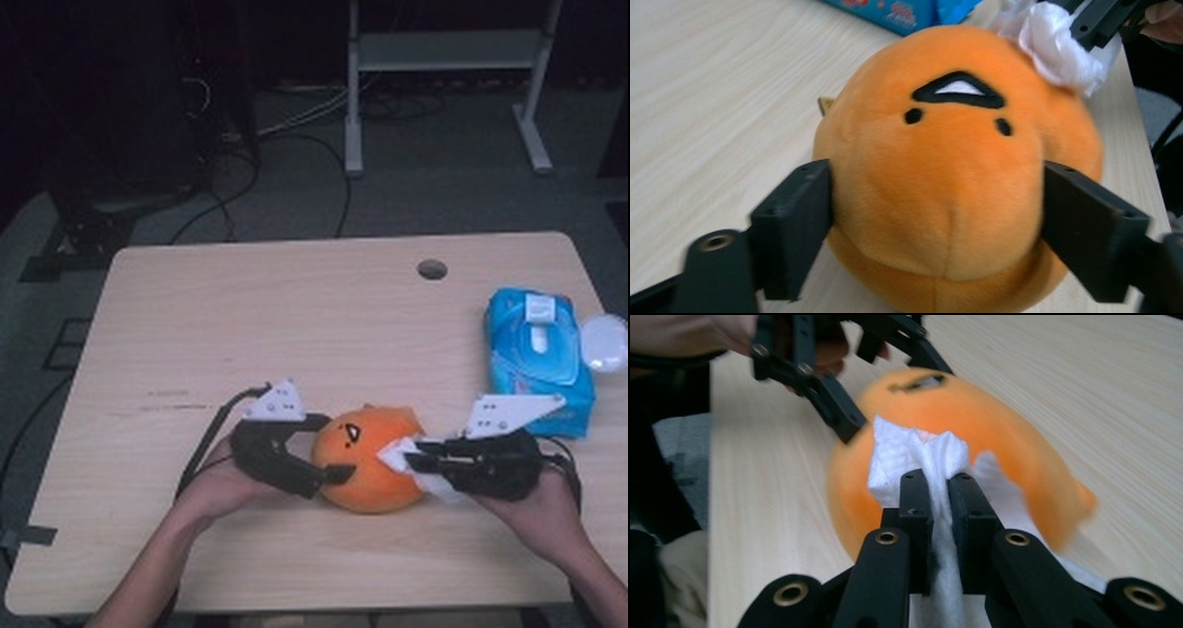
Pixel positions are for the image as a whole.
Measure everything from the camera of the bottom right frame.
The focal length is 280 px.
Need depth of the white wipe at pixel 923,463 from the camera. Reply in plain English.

Relative to the camera, the white wipe at pixel 923,463 sits at a depth of 3.9 inches.

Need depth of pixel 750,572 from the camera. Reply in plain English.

Relative to the camera, pixel 750,572 sits at a depth of 7.4 inches.

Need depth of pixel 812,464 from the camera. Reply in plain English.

Relative to the camera, pixel 812,464 sits at a depth of 9.8 inches.

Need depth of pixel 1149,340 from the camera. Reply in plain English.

Relative to the camera, pixel 1149,340 sits at a depth of 13.8 inches.

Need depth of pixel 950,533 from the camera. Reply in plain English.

Relative to the camera, pixel 950,533 sits at a depth of 3.4 inches.

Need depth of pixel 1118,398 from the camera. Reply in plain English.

Relative to the camera, pixel 1118,398 sits at a depth of 11.0 inches.

